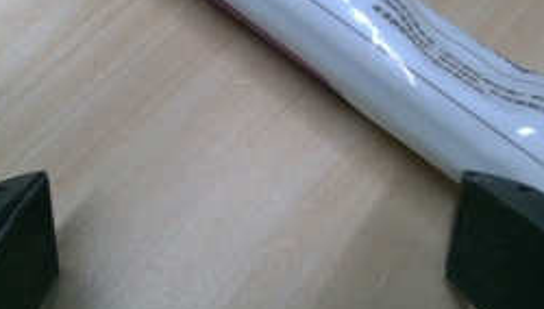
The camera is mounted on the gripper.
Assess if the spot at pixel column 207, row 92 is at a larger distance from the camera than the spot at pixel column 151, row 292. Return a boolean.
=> True
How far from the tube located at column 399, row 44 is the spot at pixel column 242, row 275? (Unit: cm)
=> 6.1 cm.
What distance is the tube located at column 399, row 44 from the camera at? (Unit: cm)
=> 10.8 cm.
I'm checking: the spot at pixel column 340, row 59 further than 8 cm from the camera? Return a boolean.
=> True
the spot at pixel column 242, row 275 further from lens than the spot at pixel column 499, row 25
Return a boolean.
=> False
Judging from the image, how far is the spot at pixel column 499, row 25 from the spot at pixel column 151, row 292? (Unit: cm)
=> 12.4 cm.
